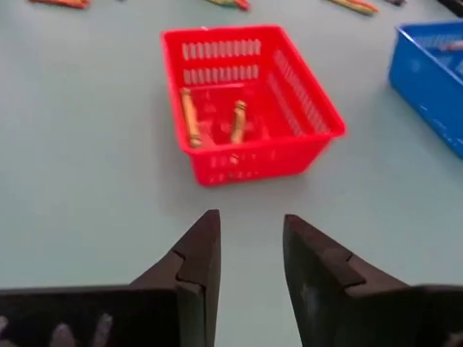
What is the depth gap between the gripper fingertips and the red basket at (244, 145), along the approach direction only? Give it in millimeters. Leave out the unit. 97
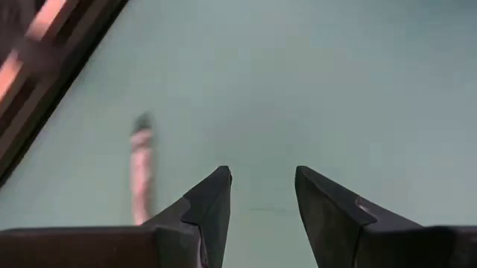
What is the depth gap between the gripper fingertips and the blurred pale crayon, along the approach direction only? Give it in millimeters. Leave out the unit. 55
